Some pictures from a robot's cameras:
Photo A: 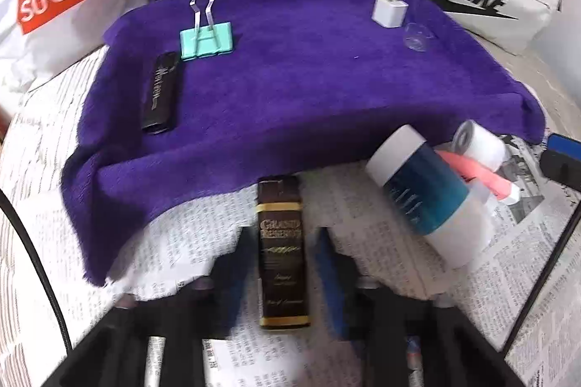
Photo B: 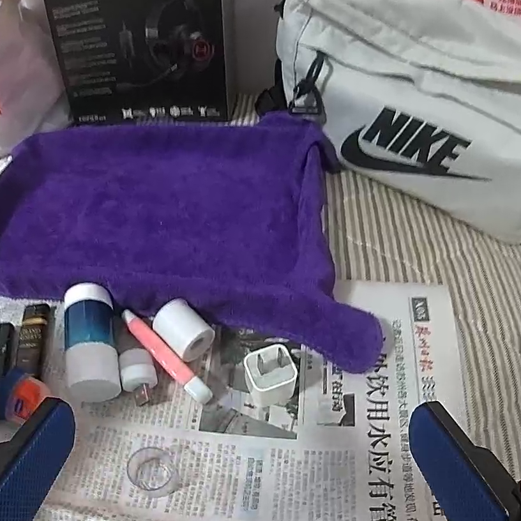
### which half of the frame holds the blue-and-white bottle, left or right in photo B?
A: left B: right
A

